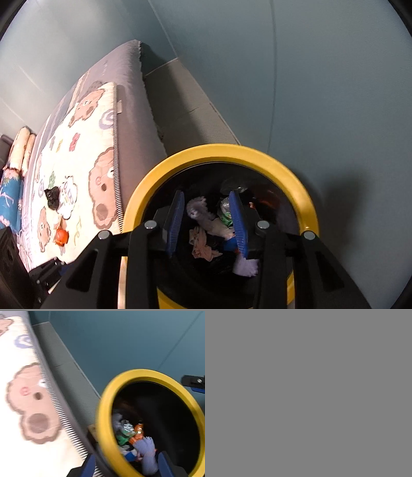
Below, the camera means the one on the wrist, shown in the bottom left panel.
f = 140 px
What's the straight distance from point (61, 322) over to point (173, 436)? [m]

1.269

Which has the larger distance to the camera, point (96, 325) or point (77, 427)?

point (96, 325)

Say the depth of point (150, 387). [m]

0.324

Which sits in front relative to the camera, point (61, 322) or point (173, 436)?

point (173, 436)

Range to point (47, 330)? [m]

1.295

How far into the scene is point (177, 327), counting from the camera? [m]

0.337

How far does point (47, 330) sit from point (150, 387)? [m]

1.413

